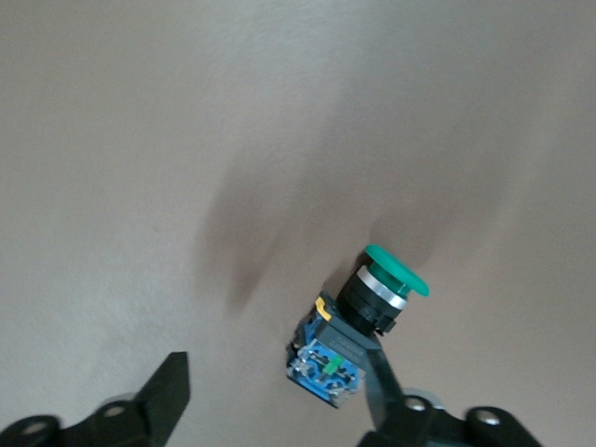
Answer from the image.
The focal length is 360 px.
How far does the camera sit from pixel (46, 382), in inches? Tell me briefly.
In this image, the depth of pixel (46, 382) is roughly 7.3 inches.
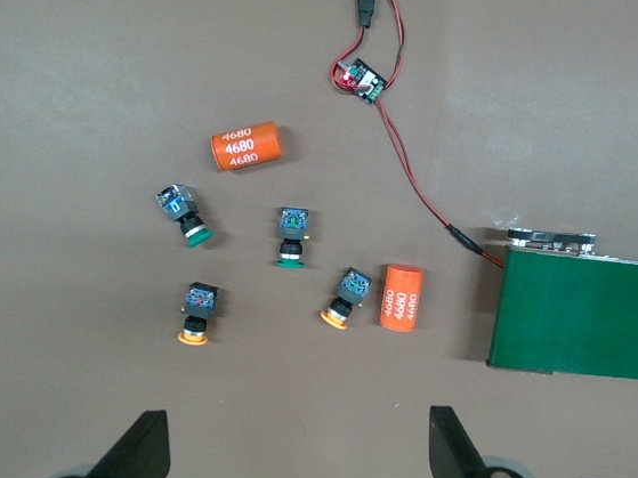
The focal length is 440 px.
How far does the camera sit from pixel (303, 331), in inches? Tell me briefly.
In this image, the depth of pixel (303, 331) is roughly 24.4 inches.
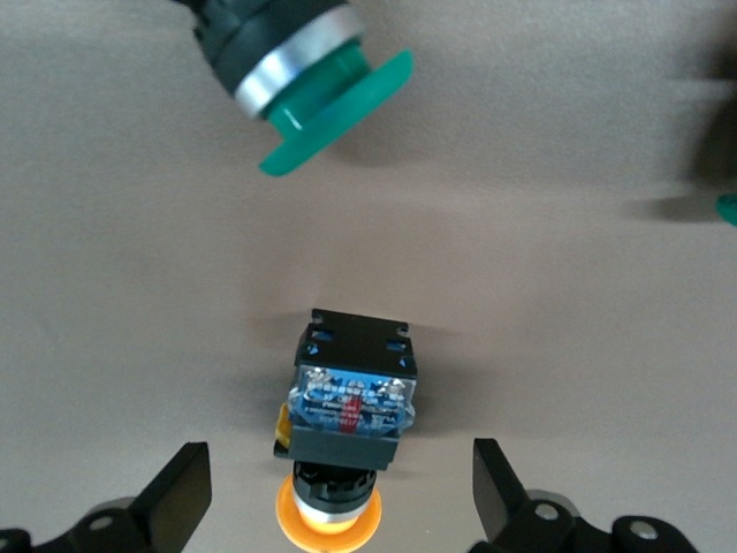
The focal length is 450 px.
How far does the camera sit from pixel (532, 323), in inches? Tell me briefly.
In this image, the depth of pixel (532, 323) is roughly 5.8 inches.
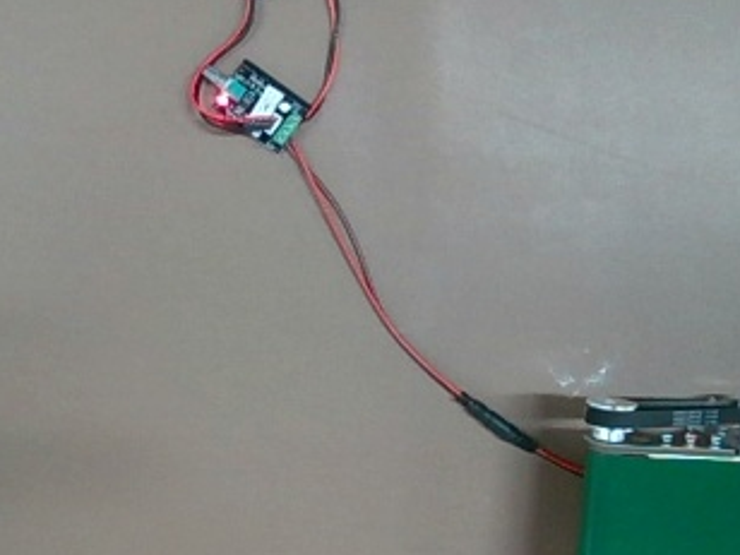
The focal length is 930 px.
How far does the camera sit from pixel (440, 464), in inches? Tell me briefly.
In this image, the depth of pixel (440, 464) is roughly 23.6 inches.
